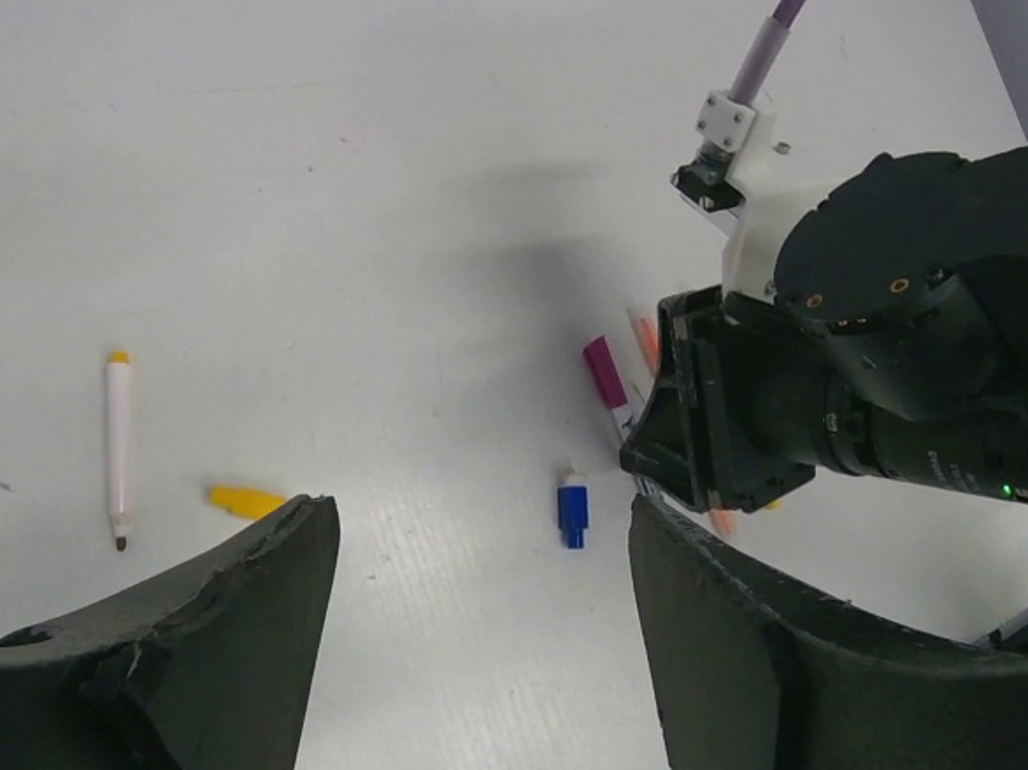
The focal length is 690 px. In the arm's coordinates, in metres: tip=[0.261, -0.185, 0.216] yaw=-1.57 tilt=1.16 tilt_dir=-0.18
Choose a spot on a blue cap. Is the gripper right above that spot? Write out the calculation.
Blue cap: pixel (574, 491)
Where the gripper would land: (329, 558)
Gap right in the image ≈ 0.126 m
Gap up in the image ≈ 0.038 m
Image right, in the arm's axes = (cos(yaw), sin(yaw)) = (cos(-1.57), sin(-1.57)) = (0.001, -1.000)
Image up, in the arm's axes = (-sin(yaw), cos(yaw)) = (1.000, 0.001)
Move = gap right × image right + gap up × image up = 0.126 × (0.001, -1.000) + 0.038 × (1.000, 0.001) = (0.038, -0.126) m
New position = tip + move = (0.261, -0.185) + (0.038, -0.126) = (0.299, -0.311) m
Length of the move = √(0.038² + (-0.126)²) = 0.132 m
Lined up (within 0.02 m)? 0.132 ≥ 0.02, so no
